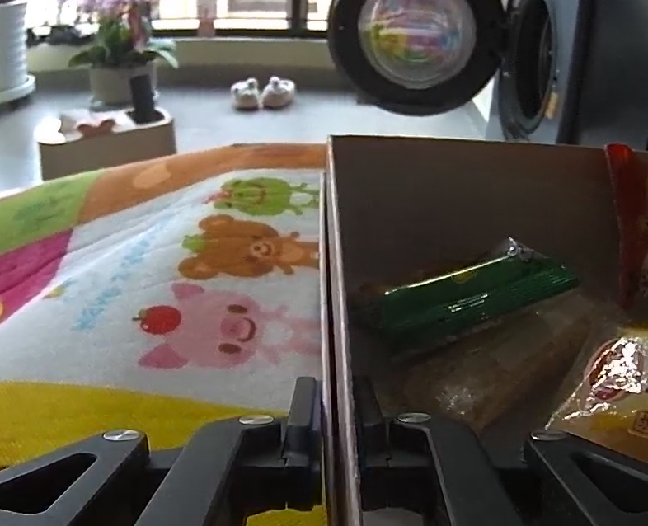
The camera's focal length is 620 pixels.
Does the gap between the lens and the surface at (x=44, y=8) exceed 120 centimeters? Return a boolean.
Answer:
true
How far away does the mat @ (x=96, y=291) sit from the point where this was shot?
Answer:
About 27.0 centimeters.
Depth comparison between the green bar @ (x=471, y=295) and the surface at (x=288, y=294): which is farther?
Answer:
The surface at (x=288, y=294), I'd say.
